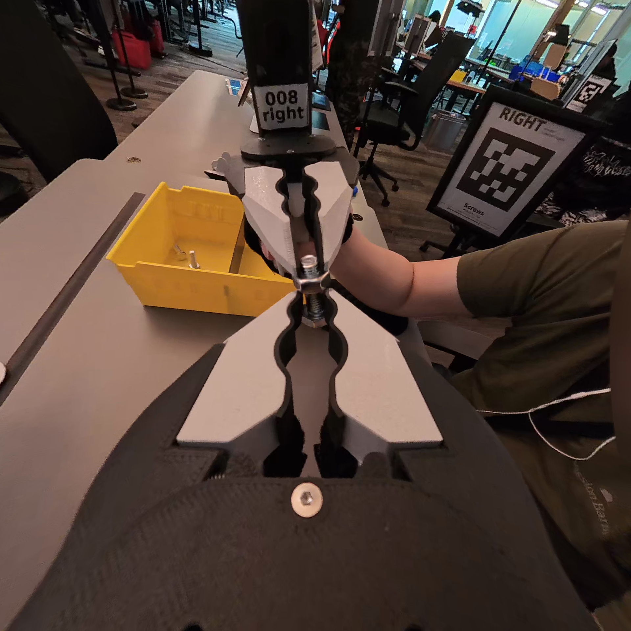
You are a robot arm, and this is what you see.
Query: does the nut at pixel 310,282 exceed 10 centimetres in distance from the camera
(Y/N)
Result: Y
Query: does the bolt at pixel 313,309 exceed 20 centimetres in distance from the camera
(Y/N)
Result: N
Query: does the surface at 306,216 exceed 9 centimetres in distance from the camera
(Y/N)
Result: Y
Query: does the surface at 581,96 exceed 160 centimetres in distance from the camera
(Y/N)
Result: Y
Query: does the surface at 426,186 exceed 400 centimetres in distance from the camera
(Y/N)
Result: N
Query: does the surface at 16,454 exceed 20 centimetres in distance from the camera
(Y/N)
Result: Y
